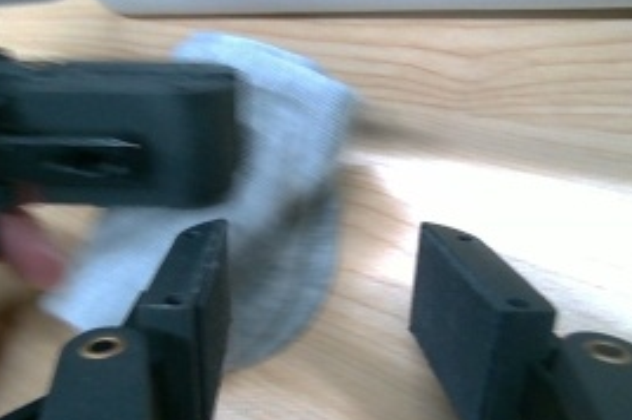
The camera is eleven centimetres above the table.
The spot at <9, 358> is zero centimetres above the table.
